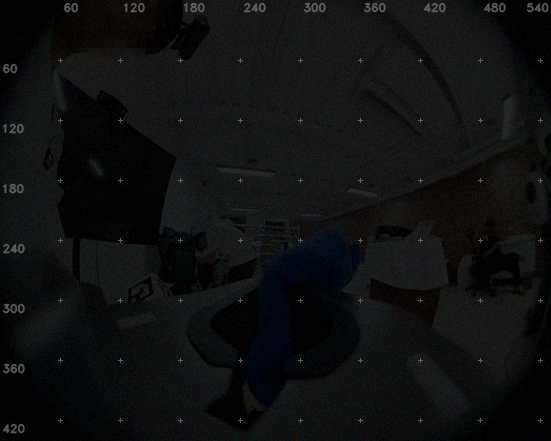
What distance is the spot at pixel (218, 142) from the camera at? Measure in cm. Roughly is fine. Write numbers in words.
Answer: two hundred twenty-eight centimetres
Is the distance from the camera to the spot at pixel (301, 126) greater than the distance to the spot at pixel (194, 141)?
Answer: no
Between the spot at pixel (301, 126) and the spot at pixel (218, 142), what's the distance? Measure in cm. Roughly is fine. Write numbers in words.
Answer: one hundred sixty-six centimetres
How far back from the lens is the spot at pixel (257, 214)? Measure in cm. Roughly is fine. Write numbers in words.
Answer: four hundred eighty-five centimetres
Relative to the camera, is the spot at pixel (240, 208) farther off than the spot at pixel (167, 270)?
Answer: yes
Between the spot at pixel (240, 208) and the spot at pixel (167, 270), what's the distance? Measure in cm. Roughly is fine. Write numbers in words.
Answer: three hundred fifty-four centimetres
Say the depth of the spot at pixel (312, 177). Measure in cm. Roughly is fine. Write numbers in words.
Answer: three hundred fifty-nine centimetres
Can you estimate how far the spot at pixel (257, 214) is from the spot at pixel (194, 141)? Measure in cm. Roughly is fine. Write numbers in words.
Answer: three hundred twenty centimetres
